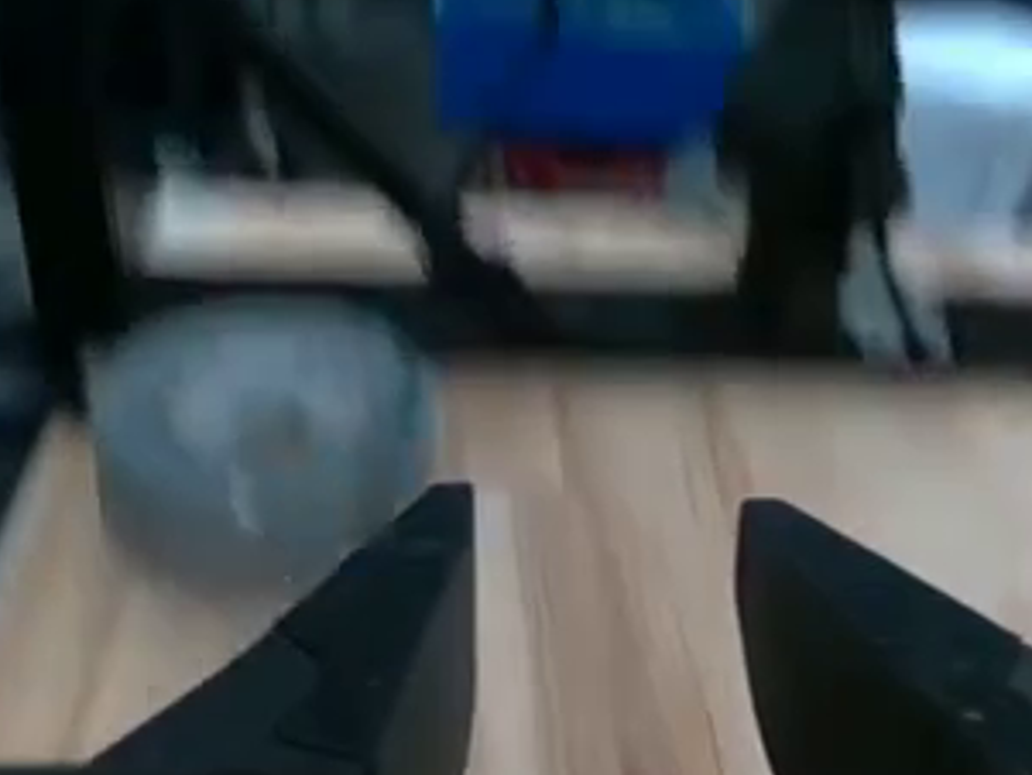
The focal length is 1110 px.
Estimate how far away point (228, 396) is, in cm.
46.2
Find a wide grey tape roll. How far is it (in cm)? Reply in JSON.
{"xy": [265, 399], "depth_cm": 47.3}
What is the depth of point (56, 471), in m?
0.466
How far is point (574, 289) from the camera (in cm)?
59.2
